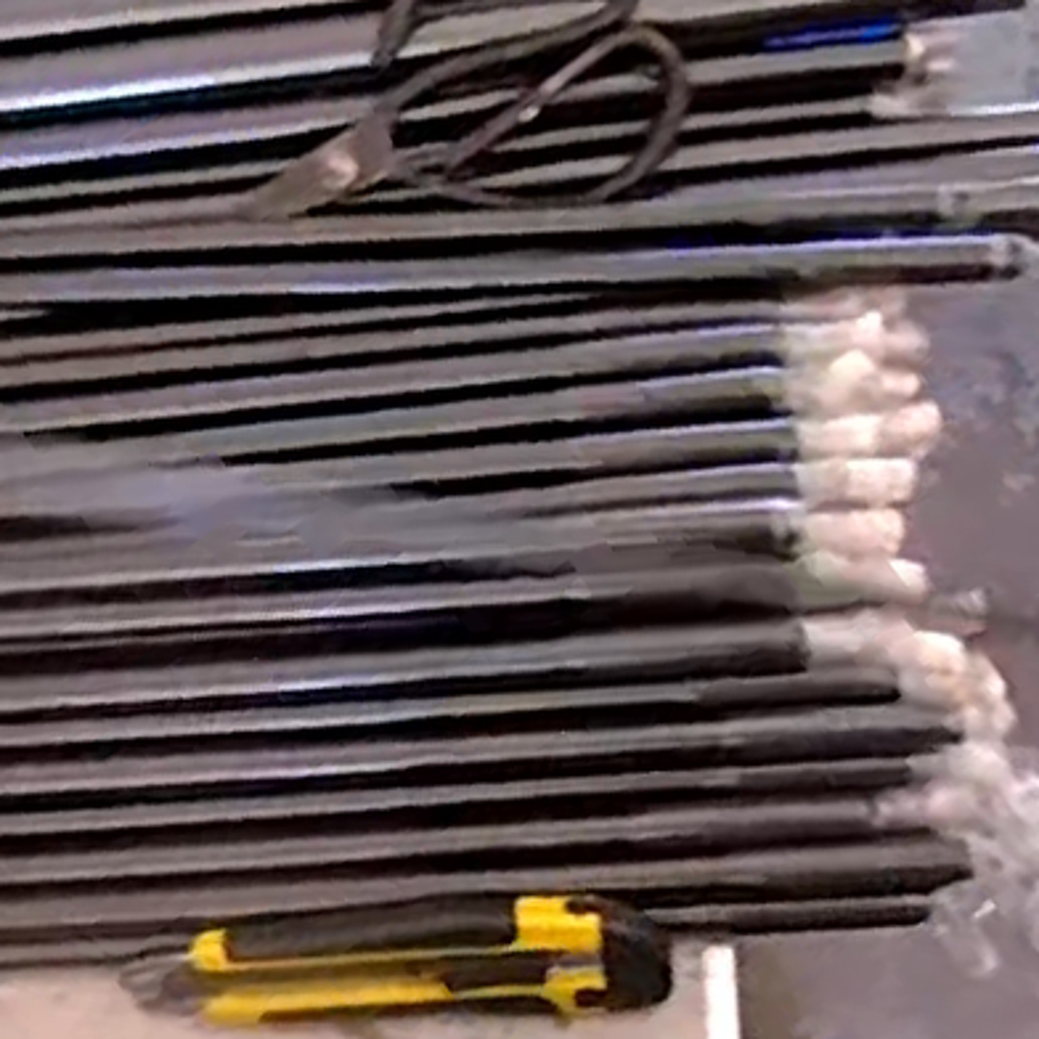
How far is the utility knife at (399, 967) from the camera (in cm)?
47.5
